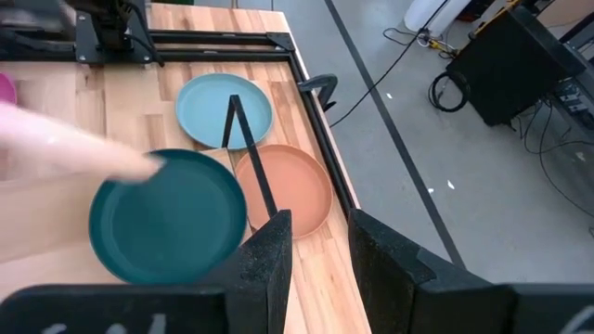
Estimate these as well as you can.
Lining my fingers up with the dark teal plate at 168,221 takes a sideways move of 179 millimeters left.
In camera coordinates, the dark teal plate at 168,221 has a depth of 401 millimeters.
